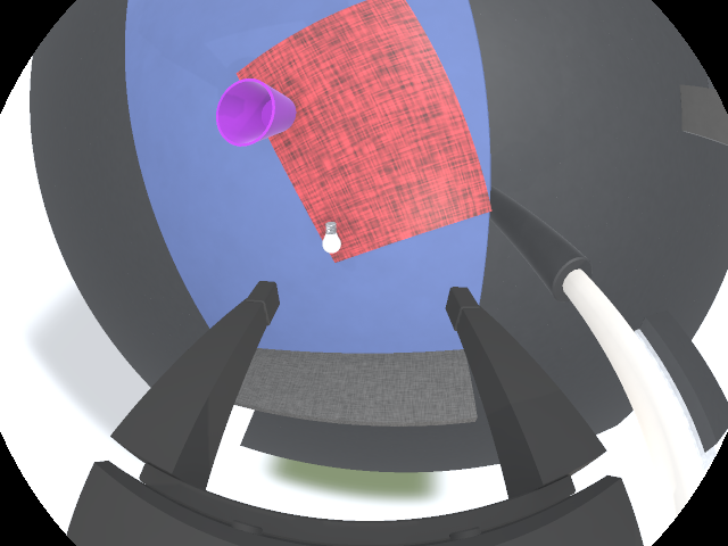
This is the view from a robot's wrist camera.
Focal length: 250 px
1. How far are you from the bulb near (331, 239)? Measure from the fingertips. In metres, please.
~0.222 metres
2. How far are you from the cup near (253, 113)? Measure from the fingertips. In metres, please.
~0.279 metres
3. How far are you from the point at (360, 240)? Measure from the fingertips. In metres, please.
~0.237 metres
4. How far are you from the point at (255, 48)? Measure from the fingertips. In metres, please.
~0.349 metres
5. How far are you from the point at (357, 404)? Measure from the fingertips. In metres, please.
~0.428 metres
